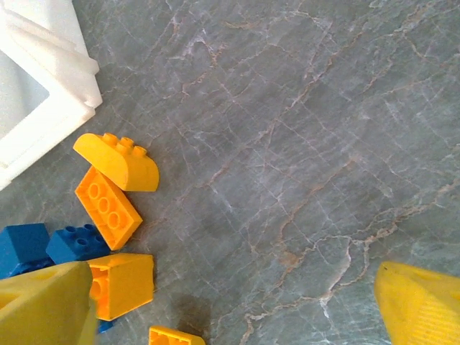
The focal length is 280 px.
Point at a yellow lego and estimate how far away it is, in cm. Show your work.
Location: (122, 287)
Opposite edges: (120, 253), (124, 313)
Size in pixels = sqrt((124 - 120)**2 + (313 - 253)**2) = 60 px
True size ~ 4.1 cm
Depth = focal length * true size / size in pixels = 280 * 4.1 / 60 = 19.1 cm
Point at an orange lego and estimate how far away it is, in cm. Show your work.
Location: (123, 162)
Opposite edges: (90, 133), (156, 188)
Size in pixels = sqrt((156 - 90)**2 + (188 - 133)**2) = 86 px
True size ~ 6.2 cm
Depth = focal length * true size / size in pixels = 280 * 6.2 / 86 = 20.2 cm
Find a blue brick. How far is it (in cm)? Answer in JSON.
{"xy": [70, 244], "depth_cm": 20.8}
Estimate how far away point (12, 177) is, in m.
0.248
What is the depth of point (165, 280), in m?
0.202
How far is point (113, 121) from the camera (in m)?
0.237
